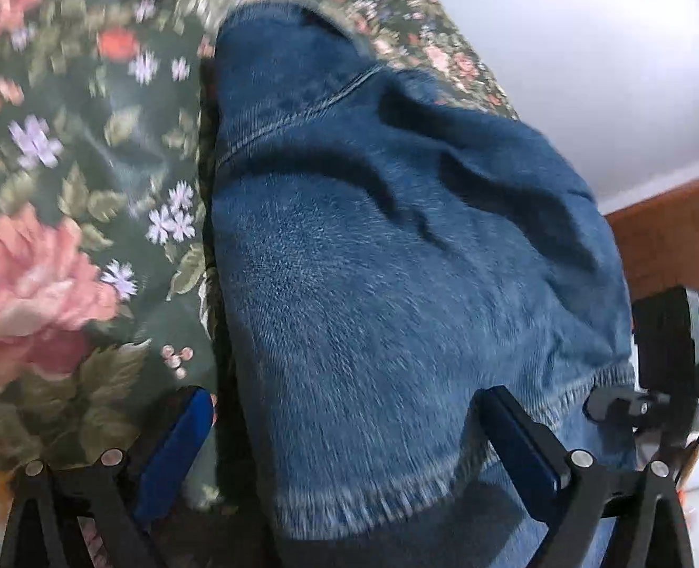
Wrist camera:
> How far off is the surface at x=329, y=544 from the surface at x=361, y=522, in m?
Straight line: 0.013 metres.
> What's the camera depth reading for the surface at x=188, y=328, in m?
It's about 0.114 metres away.
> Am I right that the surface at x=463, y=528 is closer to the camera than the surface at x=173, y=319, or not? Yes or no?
Yes.
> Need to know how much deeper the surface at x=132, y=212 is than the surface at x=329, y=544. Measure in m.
Just about 0.022 metres.
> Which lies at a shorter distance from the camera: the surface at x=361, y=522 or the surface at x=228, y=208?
The surface at x=361, y=522 is closest.
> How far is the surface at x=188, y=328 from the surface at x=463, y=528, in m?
Around 0.126 metres.
